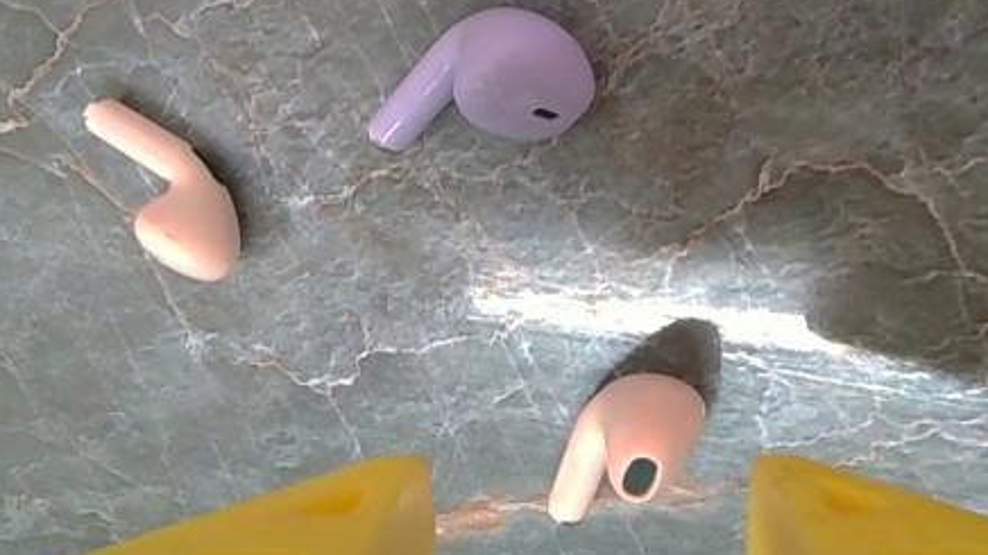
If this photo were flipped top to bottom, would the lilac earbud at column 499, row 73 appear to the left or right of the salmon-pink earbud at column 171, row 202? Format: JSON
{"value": "right"}
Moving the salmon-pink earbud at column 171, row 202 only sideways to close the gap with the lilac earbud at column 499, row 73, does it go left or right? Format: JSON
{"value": "right"}
